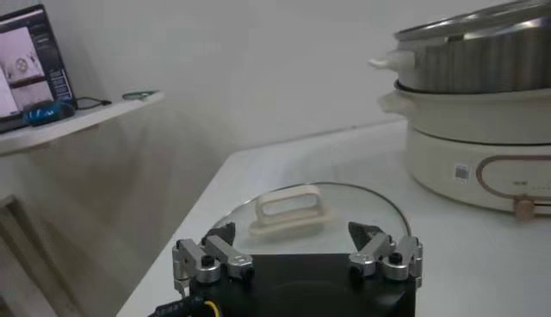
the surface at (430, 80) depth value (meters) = 0.34
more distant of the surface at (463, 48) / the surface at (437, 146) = surface at (437, 146)
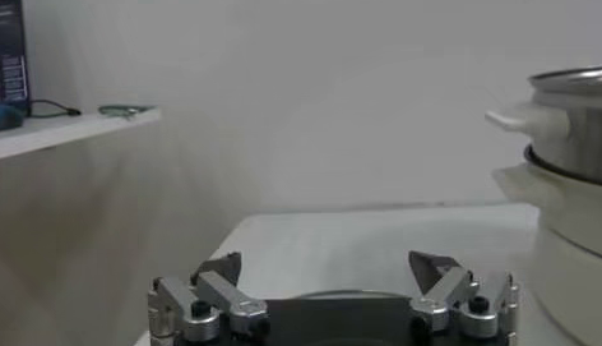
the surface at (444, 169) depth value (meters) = 0.70
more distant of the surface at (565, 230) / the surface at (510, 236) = surface at (510, 236)
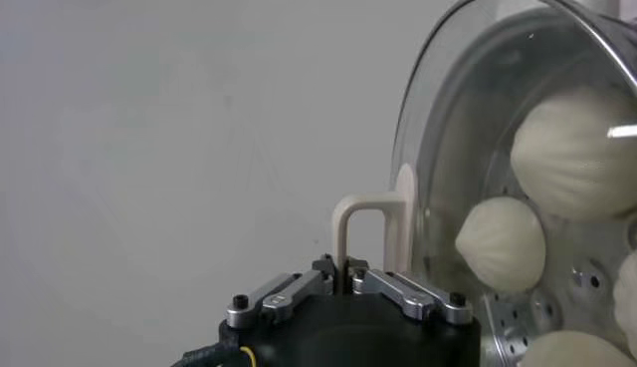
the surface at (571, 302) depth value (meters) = 0.22
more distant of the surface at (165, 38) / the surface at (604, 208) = surface at (165, 38)
